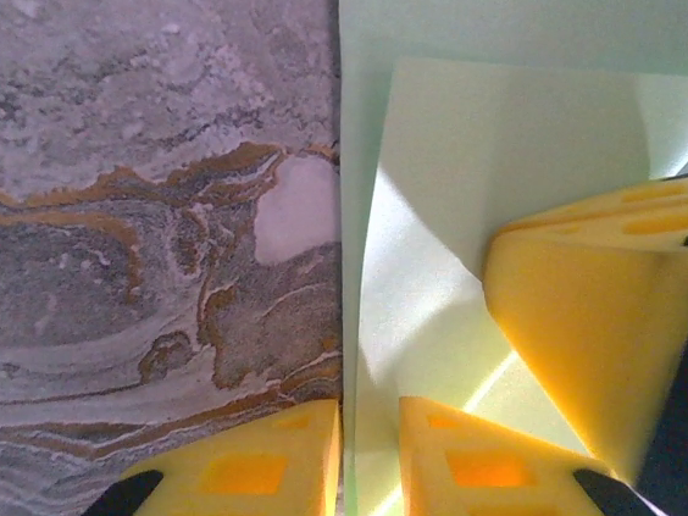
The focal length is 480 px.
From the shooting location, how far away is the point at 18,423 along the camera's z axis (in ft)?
0.254

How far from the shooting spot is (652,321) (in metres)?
0.057

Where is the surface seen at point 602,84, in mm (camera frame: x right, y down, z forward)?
(50, -33, 89)

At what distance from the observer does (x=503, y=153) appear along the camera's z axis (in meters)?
0.086

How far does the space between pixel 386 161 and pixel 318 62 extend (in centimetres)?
1.9

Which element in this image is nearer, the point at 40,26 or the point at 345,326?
the point at 40,26

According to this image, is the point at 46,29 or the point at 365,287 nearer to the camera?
the point at 46,29

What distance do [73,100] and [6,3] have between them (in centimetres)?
1.3

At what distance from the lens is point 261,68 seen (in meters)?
0.072

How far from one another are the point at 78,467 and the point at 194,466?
1.18 inches

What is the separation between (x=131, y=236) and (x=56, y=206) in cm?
1.1

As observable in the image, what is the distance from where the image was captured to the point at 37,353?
0.075 m

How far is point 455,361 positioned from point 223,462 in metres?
0.049

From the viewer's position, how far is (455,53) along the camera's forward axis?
7.9 centimetres

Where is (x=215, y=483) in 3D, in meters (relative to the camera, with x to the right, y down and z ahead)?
(-0.018, 0.032, 0.068)

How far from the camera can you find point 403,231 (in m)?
0.085

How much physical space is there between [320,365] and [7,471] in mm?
53

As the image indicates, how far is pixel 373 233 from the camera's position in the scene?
0.083 m

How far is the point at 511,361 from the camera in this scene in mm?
101

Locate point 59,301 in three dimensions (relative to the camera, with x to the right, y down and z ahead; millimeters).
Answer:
(-43, 7, 74)
